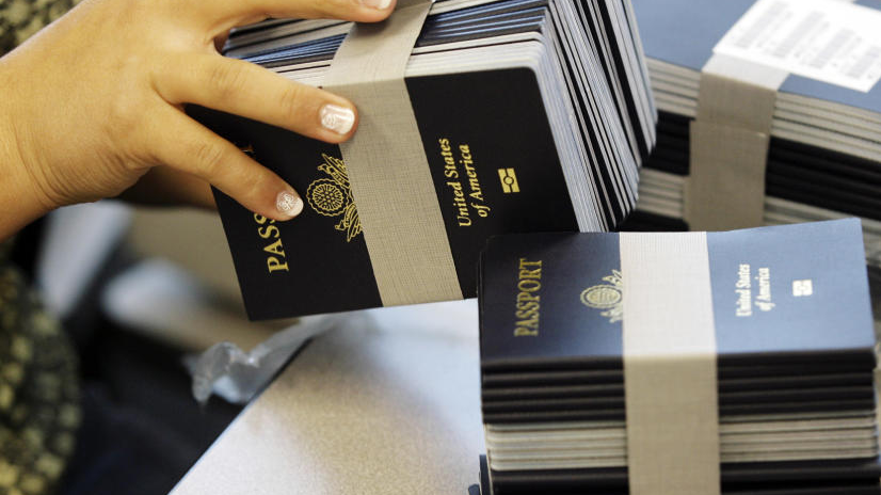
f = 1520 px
what depth is the white paper label @ x=819, y=36 at
I need it in cm. Reply in plain English.
Roughly 56.7 centimetres.
Along the viewing direction, how far away is the passport book edges @ x=742, y=276? I need it in cm. Reply in plain English.
It's roughly 46.8 centimetres from the lens.
Judging from the image, how far is the surface at x=799, y=54 from the beige strapping band @ x=397, y=130? I need it in cm. Reply in plain English.
It's about 16.5 centimetres.
If you measured straight from the white paper label @ x=819, y=36 to the passport book edges @ x=742, y=276 with a ruler, what would you get? I need it in cm. Reply in plain English.
Around 13.9 centimetres.
What's the range from the camera to the stacked passport bundle on table @ x=831, y=96? I need it in cm. Reply in plain English.
Close to 53.8 centimetres.
The beige strapping band @ x=397, y=130: more than 30 centimetres from the lens or not?
yes
